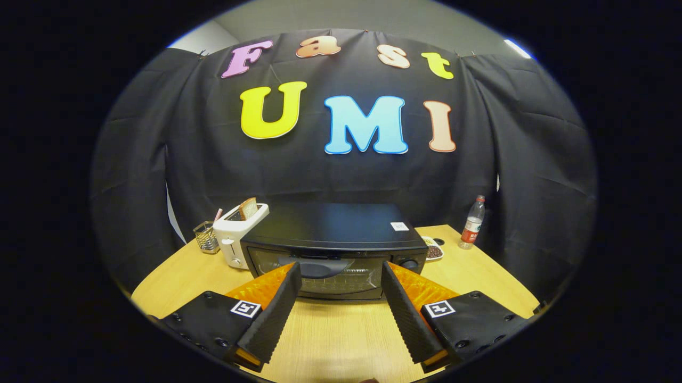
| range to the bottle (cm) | 45.4 |
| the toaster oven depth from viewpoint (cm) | 27.0 |
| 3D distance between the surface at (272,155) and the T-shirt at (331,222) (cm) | not in the image |
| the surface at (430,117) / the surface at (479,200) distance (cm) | 51.7 |
